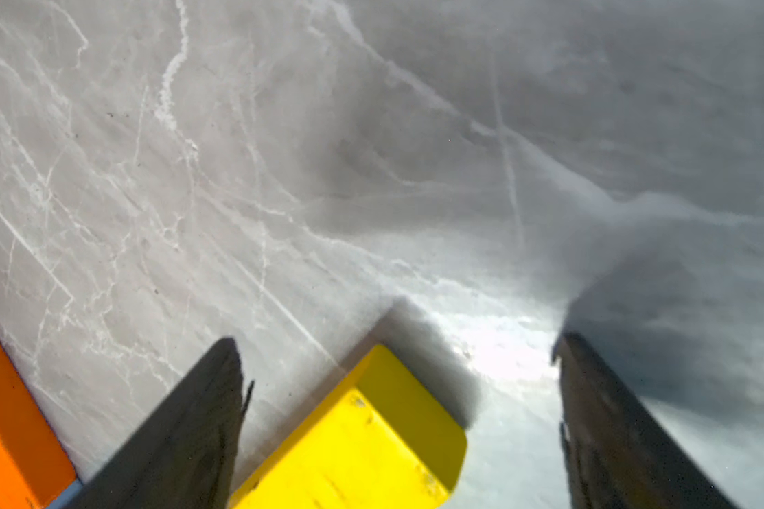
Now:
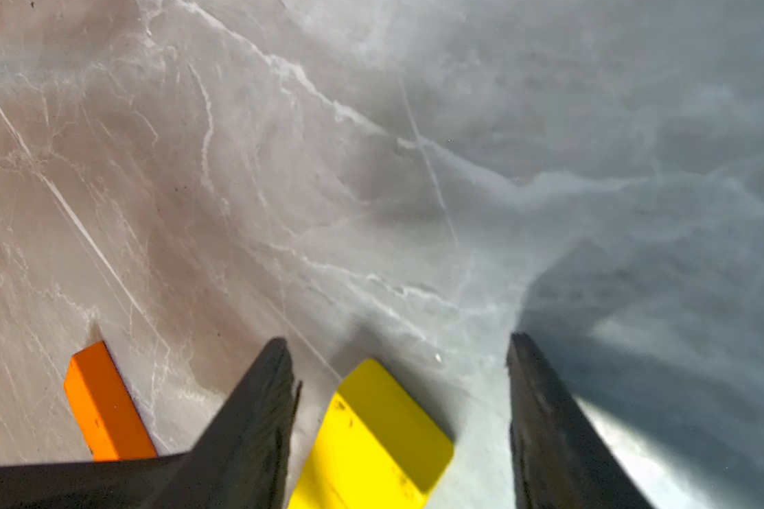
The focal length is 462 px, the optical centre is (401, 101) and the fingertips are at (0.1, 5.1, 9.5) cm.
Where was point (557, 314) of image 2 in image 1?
[624, 328]
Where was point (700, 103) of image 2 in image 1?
out of view
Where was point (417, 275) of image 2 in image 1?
[459, 268]
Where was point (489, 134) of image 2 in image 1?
[594, 141]
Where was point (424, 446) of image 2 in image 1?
[444, 441]
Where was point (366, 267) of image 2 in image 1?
[392, 251]
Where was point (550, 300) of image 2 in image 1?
[620, 315]
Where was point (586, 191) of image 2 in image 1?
[694, 220]
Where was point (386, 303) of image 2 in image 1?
[411, 290]
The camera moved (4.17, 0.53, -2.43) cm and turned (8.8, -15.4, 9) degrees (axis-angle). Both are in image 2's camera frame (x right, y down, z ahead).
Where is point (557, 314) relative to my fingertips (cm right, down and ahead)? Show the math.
In image 1: (624, 328)
Lens distortion: small
Without the rotation = (624, 328) rotated by (-8.8, 15.4, -9) degrees = (896, 426)
Disparity in x = 896 - 557 = 339 px
Pixels from centre = 896 - 401 = 495 px
Depth = (focal length * move right - pixels from centre * move ahead) / disparity = (462 * 4.17 - 495 * (-2.43)) / 339 = (1926.54 - (-1202.85)) / 339 = 3129.39 / 339 = 9.2 cm
Right of the camera: about 3.1 cm
Down from the camera: about 4.0 cm
Offset = (right, down, depth) - fingertips = (3.1, 4.0, 9.2) - (0.1, 5.1, 9.5) = (3.0, -1.1, -0.3) cm
If I closed now, would that point be between the fingertips? maybe
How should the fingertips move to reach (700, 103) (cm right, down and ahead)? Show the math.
In image 1: out of view, so can't triangulate
Estimated depth: about 7.5 cm
Right of the camera = (x - centre x) * depth / focal length = (700 - 401) * 7.5 / 462 = 4.9 cm
Down from the camera = (y - centre y) * depth / focal length = (103 - 101) * 7.5 / 462 = 0.0 cm
Offset = (right, down, depth) - fingertips = (4.9, 0.0, 7.5) - (0.1, 5.1, 9.5) = (4.8, -5.1, -2.0) cm
If I closed now, would that point be between the fingertips? no
